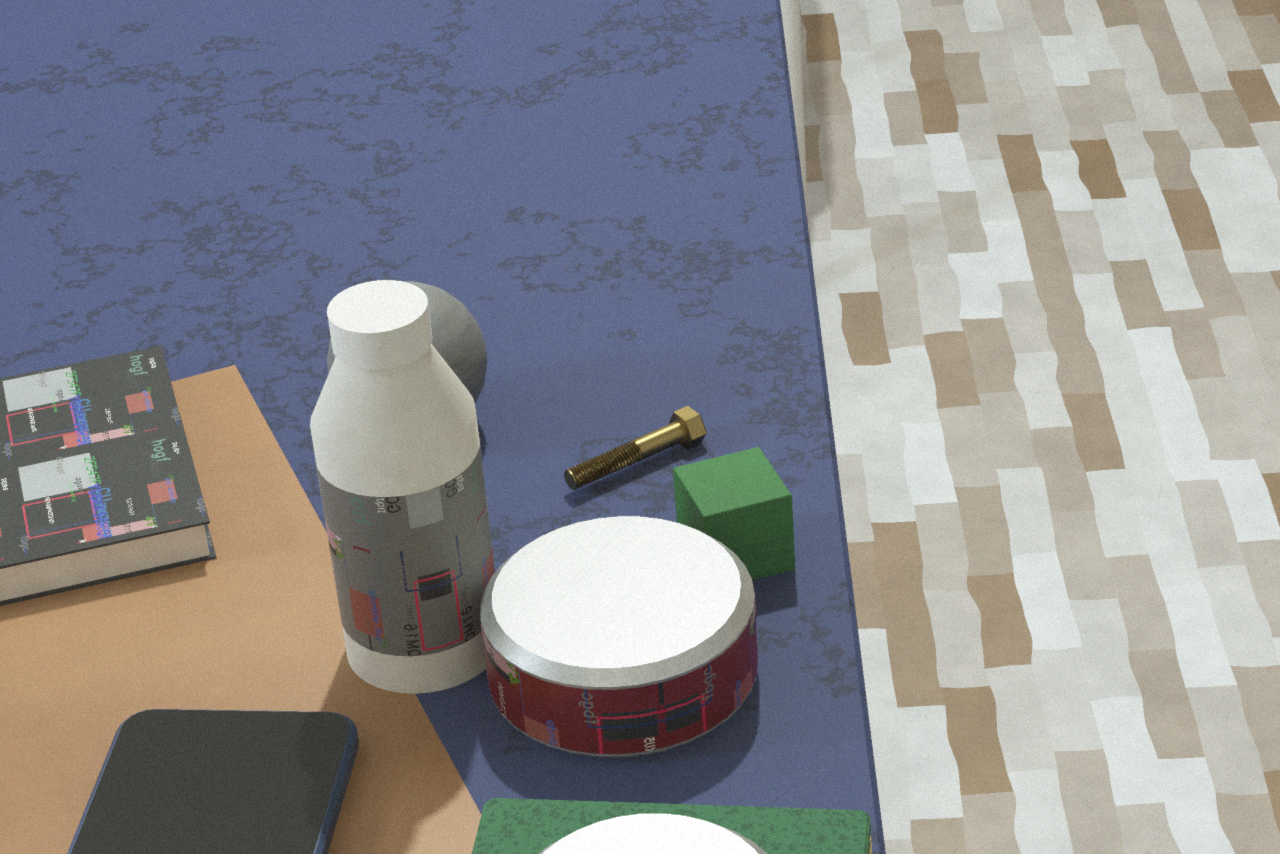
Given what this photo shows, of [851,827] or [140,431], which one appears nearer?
[851,827]

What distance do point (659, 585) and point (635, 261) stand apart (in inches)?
10.27

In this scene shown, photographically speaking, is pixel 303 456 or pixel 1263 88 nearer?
pixel 303 456

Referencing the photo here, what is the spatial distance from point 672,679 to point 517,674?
0.157 feet

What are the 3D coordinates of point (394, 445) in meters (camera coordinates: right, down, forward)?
(-0.073, 0.005, 0.822)

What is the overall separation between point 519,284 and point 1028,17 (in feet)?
6.750

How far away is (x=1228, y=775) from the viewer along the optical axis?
1992mm

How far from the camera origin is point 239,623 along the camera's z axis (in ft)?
2.980

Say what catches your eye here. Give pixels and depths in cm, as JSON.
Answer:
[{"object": "bottle", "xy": [401, 494], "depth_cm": 82.9}, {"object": "can", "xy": [620, 636], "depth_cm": 83.2}]

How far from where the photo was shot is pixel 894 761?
2029 mm

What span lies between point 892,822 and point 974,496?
406 mm

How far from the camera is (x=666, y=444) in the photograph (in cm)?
96.7

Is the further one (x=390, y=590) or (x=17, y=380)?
(x=17, y=380)

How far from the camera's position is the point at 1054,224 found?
8.734ft

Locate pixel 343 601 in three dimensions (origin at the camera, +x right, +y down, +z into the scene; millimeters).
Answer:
(-93, 55, 867)

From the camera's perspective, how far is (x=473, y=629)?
2.846ft

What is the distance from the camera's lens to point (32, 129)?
3.994 feet

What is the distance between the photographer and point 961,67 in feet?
9.682
